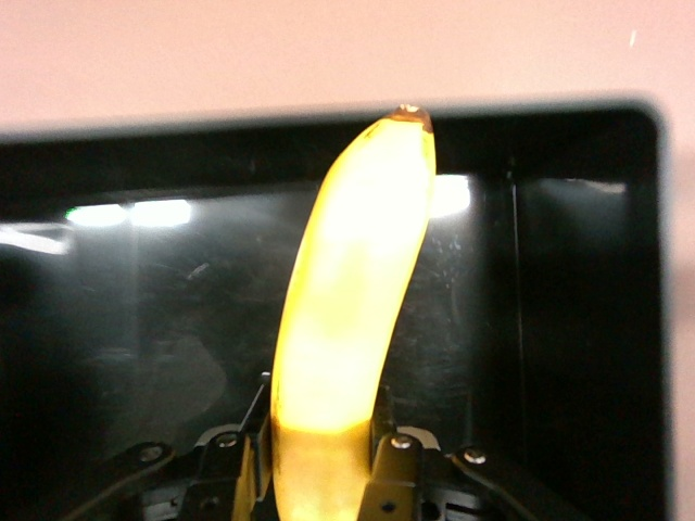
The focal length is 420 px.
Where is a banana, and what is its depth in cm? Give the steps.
Position in the image: (367, 221)
Edges: (285, 299), (394, 324)
Size in the image = sqrt((394 - 285)^2 + (324 - 299)^2) = 112 px
True size ≈ 3.4 cm
Depth = focal length * true size / size in the image = 420 * 3.4 / 112 = 12.8 cm
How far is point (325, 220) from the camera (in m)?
0.123
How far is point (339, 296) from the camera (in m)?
0.123
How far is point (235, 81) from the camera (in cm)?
22.6
